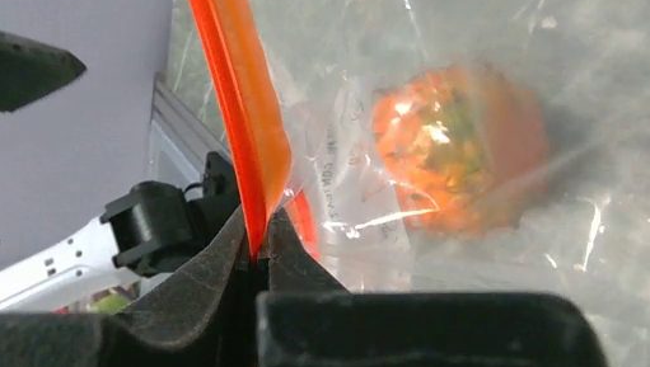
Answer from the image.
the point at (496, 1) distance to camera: 13.4 inches
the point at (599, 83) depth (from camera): 11.9 inches
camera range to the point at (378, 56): 16.8 inches
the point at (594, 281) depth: 12.7 inches
